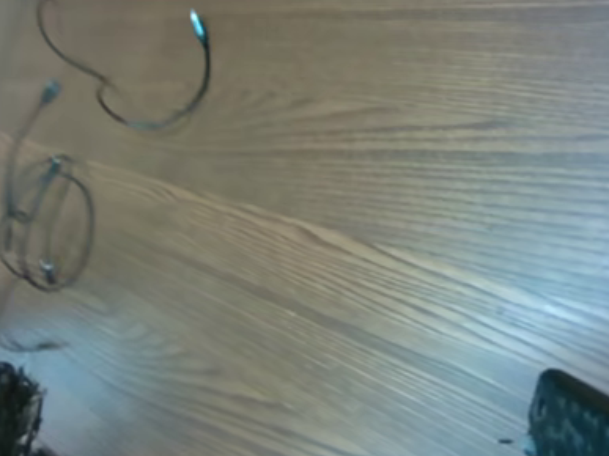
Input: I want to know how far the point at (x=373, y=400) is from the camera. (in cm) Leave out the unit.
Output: 42.2
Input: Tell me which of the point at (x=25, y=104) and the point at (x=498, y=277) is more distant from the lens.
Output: point at (x=25, y=104)
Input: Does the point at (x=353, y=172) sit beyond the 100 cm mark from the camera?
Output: nope
